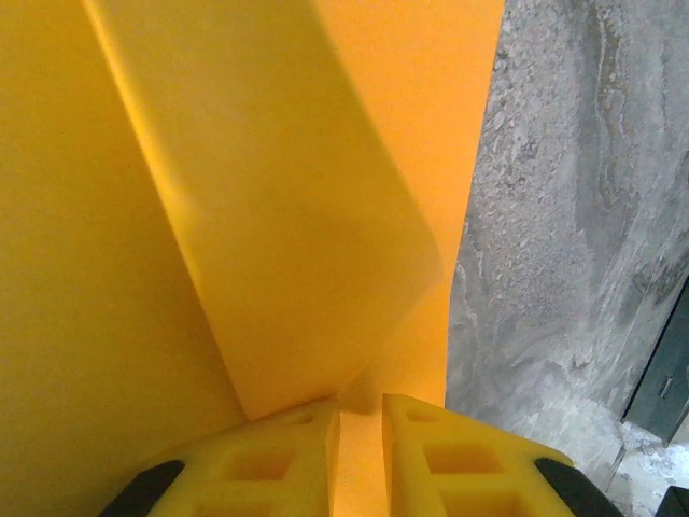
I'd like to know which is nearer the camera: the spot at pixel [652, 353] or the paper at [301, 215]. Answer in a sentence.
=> The paper at [301, 215] is closer to the camera.
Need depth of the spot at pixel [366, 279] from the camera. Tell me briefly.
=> Around 0.08 metres.
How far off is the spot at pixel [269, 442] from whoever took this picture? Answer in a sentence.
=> I'd say 0.07 metres.
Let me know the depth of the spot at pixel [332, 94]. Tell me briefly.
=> About 0.06 metres from the camera.
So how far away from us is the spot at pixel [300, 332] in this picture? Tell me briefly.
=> Maybe 0.08 metres.
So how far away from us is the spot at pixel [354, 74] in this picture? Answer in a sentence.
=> The camera is 0.07 metres from the spot at pixel [354, 74].
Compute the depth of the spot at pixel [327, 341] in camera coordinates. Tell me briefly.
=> 0.08 metres.
